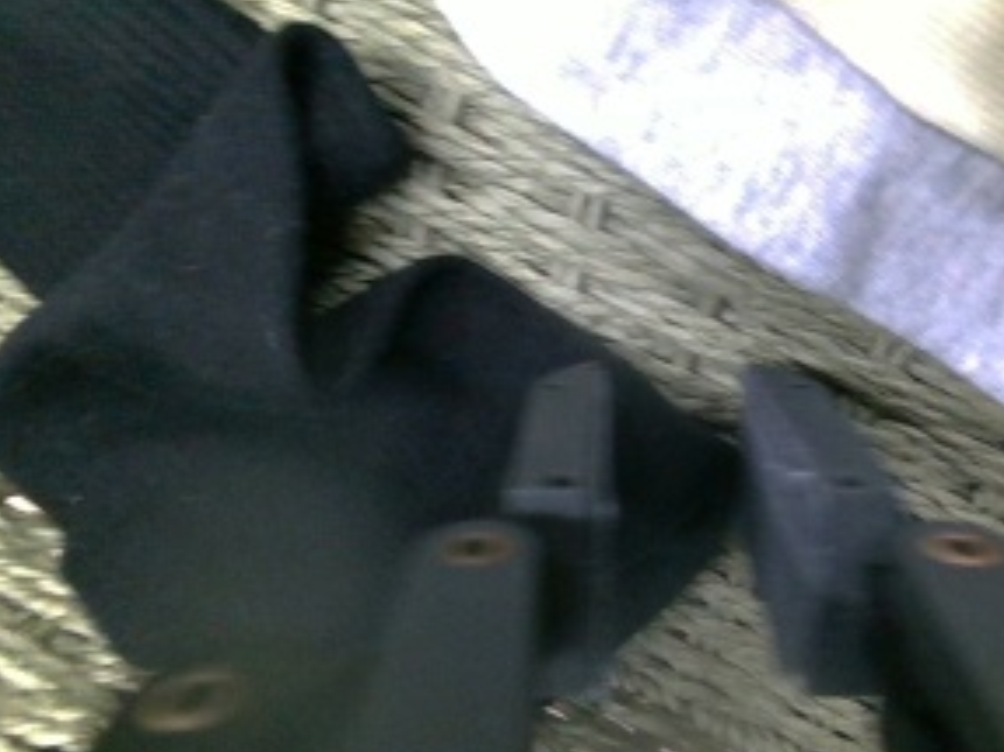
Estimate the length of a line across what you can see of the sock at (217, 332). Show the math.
Physical span ≈ 7.6 cm
Opposite edges: (42, 503), (403, 151)
Span in the image = √((403 − 42)² + (503 − 151)²) = 504 px
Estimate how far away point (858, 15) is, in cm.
8.2
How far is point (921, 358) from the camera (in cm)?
10.6
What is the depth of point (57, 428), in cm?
10.9
